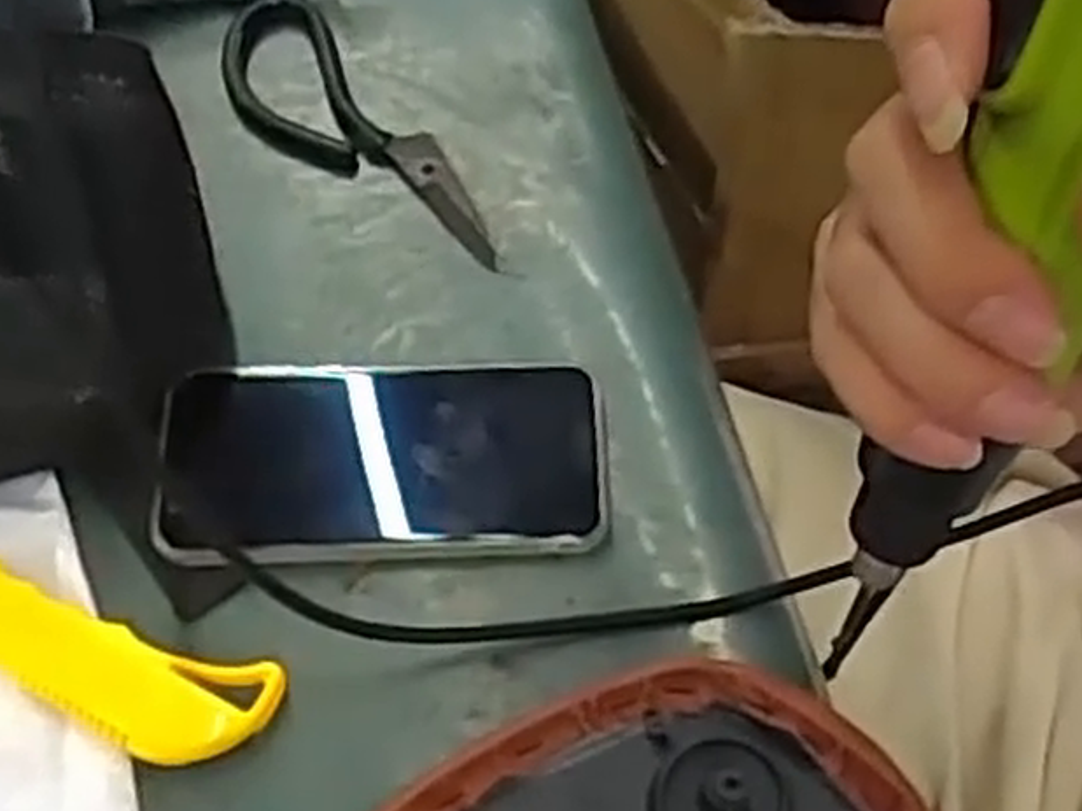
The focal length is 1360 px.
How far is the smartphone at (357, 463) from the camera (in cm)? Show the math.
Edges: (166, 463), (606, 463)
True span across the line of sight ≈ 16.5 cm
Span in the image = 606 − 166 = 440 px
Depth = focal length × true span / span in the image = 1360 × 16.5 / 440 = 51.0 cm
